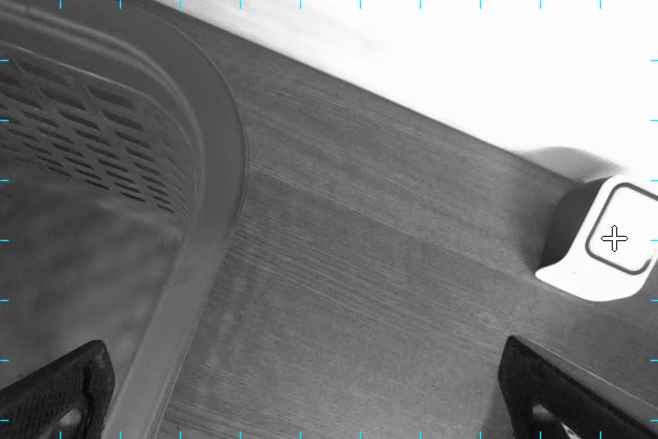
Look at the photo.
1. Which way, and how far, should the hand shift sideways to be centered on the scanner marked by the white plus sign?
right: 31.9cm
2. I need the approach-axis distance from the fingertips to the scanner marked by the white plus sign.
about 29.0cm
